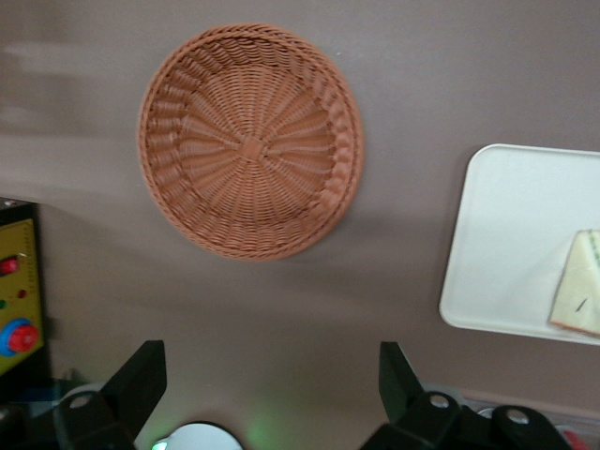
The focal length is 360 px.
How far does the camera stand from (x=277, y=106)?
1.563ft

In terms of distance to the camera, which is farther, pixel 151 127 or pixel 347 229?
pixel 347 229

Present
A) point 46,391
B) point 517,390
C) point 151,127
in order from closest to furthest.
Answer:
1. point 151,127
2. point 517,390
3. point 46,391

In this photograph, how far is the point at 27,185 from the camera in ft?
1.858

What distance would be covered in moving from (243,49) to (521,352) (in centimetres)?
57.8

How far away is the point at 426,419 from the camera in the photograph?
0.096 m

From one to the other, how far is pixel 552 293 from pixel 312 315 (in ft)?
1.135

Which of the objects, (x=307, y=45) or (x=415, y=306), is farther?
(x=415, y=306)

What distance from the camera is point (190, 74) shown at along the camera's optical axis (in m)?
0.461

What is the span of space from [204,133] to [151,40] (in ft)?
0.465

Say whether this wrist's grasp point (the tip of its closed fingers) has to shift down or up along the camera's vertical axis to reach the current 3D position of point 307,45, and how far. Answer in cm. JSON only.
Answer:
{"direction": "up", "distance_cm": 26.2}

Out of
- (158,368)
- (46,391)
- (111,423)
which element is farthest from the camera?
(46,391)

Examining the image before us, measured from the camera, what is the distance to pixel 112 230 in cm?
57.0

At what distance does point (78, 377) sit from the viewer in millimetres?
656

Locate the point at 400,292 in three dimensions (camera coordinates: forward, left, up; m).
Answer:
(0.540, -0.146, -0.092)

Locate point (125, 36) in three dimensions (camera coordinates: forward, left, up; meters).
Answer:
(0.491, 0.241, 0.263)

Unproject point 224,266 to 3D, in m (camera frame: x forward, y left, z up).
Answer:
(0.563, 0.121, -0.057)

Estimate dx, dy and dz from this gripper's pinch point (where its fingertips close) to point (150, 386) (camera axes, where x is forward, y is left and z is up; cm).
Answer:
(-3.0, 4.4, -0.5)

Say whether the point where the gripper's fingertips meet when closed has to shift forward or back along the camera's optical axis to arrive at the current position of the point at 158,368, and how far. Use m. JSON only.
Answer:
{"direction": "back", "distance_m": 0.021}

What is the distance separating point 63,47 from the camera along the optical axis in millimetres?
504

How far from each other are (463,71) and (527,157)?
0.138m

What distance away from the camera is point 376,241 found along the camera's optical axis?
0.523 meters

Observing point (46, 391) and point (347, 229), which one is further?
point (46, 391)

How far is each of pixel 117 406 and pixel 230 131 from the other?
42.9 centimetres

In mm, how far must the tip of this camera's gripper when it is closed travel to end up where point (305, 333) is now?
429

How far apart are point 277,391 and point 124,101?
1.679ft

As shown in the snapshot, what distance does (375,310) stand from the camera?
0.552 m
